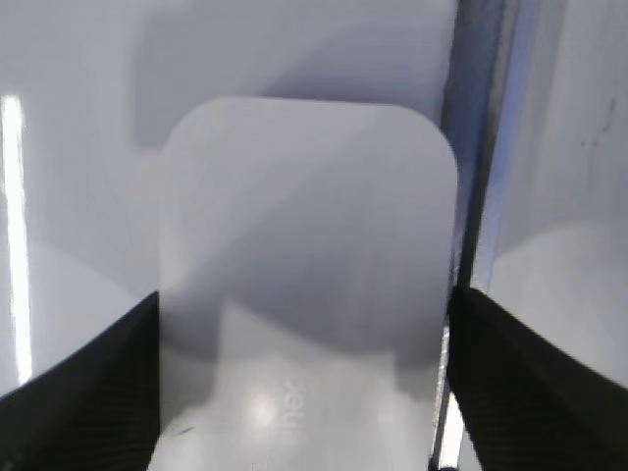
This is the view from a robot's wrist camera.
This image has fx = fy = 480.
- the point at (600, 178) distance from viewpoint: 0.132 m
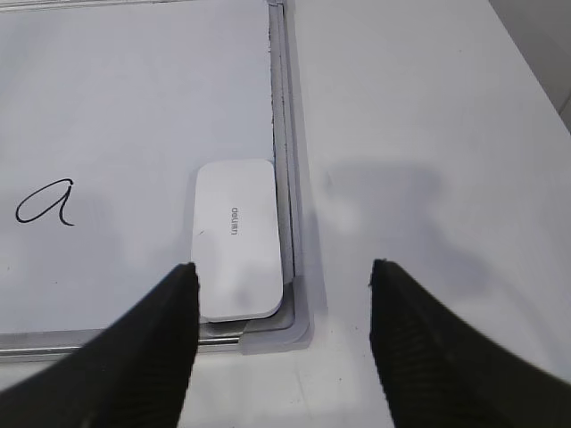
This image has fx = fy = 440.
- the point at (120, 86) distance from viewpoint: 0.459 m
